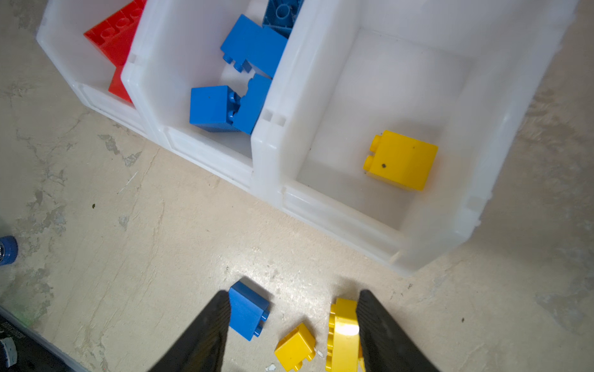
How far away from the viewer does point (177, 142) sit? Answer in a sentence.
Its depth is about 8 inches.
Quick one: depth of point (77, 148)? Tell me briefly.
Looks like 11 inches.
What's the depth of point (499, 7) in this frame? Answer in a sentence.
That's 5 inches.
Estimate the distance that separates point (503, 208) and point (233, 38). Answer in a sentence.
They're about 11 inches apart.
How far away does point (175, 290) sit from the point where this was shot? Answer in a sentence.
I'd estimate 9 inches.
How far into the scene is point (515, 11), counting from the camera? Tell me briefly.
Close to 5 inches.
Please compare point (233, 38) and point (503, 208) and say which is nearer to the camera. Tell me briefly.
Point (503, 208), I think.
